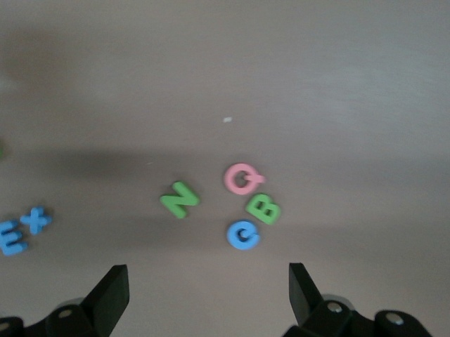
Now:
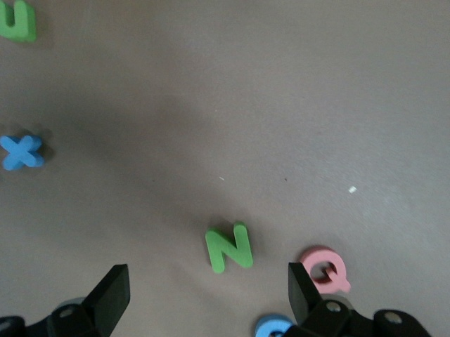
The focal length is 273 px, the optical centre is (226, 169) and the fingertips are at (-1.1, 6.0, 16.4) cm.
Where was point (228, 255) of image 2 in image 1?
[181, 204]
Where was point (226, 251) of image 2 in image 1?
[178, 202]
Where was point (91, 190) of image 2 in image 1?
[86, 218]
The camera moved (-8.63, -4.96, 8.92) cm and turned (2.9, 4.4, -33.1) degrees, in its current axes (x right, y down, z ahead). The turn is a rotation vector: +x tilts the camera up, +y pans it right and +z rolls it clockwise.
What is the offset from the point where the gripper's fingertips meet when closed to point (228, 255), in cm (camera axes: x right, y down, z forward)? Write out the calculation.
Match in image 1: (181, 204)
Lens distortion: small
With the camera's turn undone = (181, 204) rotated by (-2.9, -4.4, 33.1) degrees = (144, 181)
Disparity in x = 144 - 228 = -84 px
Pixels from centre = 144 - 226 = -82 px
Depth = (focal length × move right - pixels from centre × move ahead) / disparity = (273 × (-8.63) - (-82) × 8.92) / (-84) = (-2355.99 - (-731.44)) / (-84) = -1624.55 / (-84) = 19.3 cm
Right of the camera = (x - centre x) × depth / focal length = (228 - 226) × 19.3 / 273 = 0.1 cm
Down from the camera = (y - centre y) × depth / focal length = (255 - 169) × 19.3 / 273 = 6.1 cm
Offset = (right, down, depth) - fingertips = (0.1, 6.1, 19.3) - (-1.1, 6.0, 16.4) = (1.2, 0.1, 2.9) cm
Is that point where the fingertips would close? no
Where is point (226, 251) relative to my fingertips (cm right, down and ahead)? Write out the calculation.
Match in image 1: (178, 202)
Lens distortion: small
With the camera's turn undone = (178, 202) rotated by (-2.9, -4.4, 33.1) degrees = (142, 178)
Disparity in x = 142 - 226 = -84 px
Pixels from centre = 142 - 226 = -84 px
Depth = (focal length × move right - pixels from centre × move ahead) / disparity = (273 × (-8.63) - (-84) × 8.92) / (-84) = (-2355.99 - (-749.28)) / (-84) = -1606.71 / (-84) = 19.1 cm
Right of the camera = (x - centre x) × depth / focal length = (226 - 226) × 19.1 / 273 = 0.0 cm
Down from the camera = (y - centre y) × depth / focal length = (251 - 169) × 19.1 / 273 = 5.7 cm
Offset = (right, down, depth) - fingertips = (0.0, 5.7, 19.1) - (-1.1, 6.0, 16.4) = (1.1, -0.3, 2.7) cm
Is that point where the fingertips would close? no
